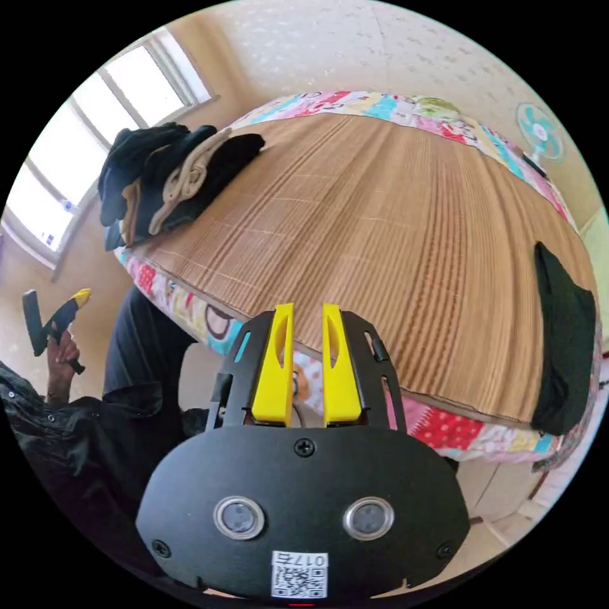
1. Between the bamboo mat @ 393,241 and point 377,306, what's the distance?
10.2 cm
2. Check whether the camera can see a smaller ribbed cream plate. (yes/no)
no
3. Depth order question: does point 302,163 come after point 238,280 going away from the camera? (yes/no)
yes
